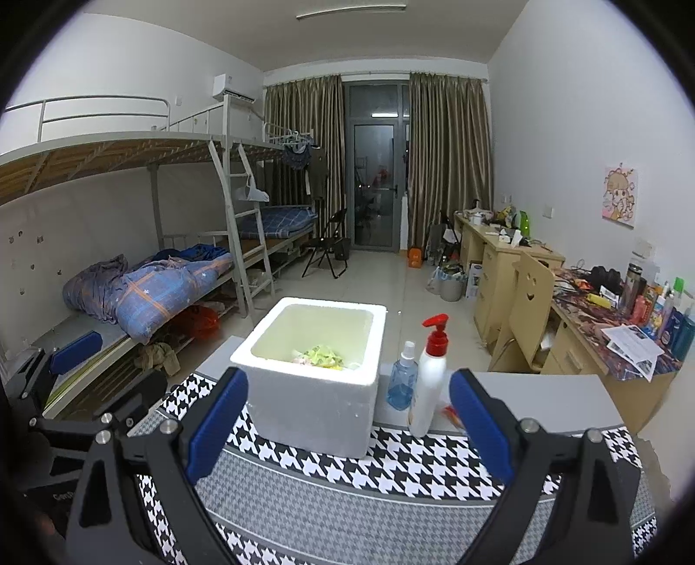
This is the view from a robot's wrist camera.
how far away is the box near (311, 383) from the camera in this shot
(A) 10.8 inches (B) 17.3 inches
(A)
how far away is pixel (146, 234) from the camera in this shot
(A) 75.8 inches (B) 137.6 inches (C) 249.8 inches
(A)
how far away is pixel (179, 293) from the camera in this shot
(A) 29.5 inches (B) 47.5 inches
(B)
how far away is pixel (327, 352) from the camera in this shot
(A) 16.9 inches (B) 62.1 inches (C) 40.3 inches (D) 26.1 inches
(A)
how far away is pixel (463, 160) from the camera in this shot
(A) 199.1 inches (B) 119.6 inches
(B)
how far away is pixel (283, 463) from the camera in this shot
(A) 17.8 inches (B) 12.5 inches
(B)
